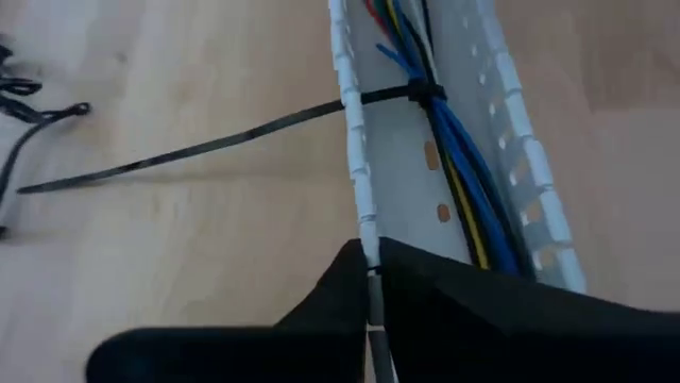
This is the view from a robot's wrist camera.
- depth difference (pixel (38, 355) farther than pixel (627, 132)): 3 cm
- depth difference (pixel (72, 106) farther than pixel (214, 289)): 5 cm
- camera depth of pixel (598, 198): 14 cm
- pixel (379, 119) camera depth: 17 cm
